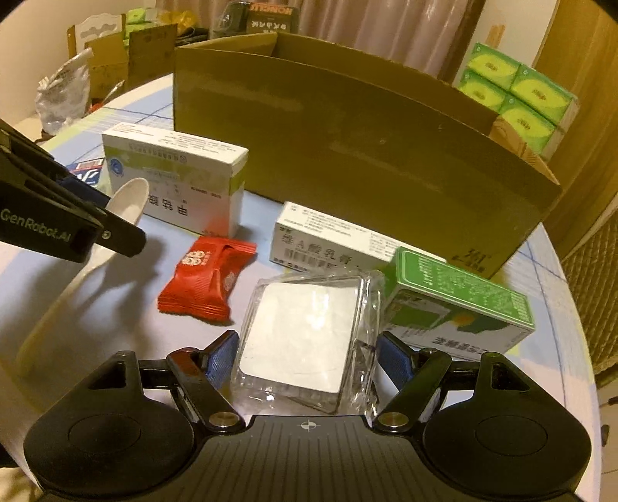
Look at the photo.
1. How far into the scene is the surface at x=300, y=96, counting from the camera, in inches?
7.0 in
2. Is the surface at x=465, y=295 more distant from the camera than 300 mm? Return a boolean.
false
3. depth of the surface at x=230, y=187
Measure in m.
0.174 m
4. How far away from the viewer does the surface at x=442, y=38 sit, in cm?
95.4 cm
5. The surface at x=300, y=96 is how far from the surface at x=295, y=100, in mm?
5 mm
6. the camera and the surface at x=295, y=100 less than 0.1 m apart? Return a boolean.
false
